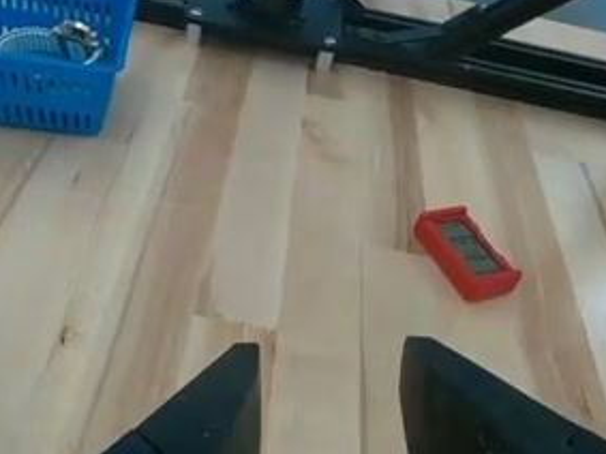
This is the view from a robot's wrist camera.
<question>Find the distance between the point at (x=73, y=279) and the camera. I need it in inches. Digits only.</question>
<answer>13.9</answer>
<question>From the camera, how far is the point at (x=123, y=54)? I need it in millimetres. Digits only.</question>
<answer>423</answer>
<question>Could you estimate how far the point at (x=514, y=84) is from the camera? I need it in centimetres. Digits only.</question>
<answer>58.8</answer>
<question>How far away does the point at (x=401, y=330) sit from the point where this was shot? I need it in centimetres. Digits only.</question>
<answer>37.5</answer>
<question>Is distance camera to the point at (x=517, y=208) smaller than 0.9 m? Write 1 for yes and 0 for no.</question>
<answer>1</answer>
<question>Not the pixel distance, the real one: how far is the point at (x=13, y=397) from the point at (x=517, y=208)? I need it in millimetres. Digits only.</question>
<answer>340</answer>
